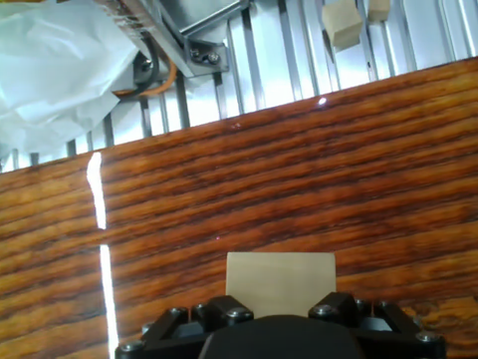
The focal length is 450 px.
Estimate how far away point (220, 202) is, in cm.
44.9
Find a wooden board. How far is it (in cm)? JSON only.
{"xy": [430, 176], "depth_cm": 44.2}
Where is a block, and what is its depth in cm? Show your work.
Position in the image: (342, 20)
Edge pixels: (325, 30), (360, 18)
Apparent span = √((360 − 325)² + (30 − 18)²) = 37 px
Actual span ≈ 3.5 cm
Depth = focal length × actual span / apparent span = 450 × 3.5 / 37 = 42.6 cm
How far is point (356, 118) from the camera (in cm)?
45.4
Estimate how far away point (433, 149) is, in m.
0.446
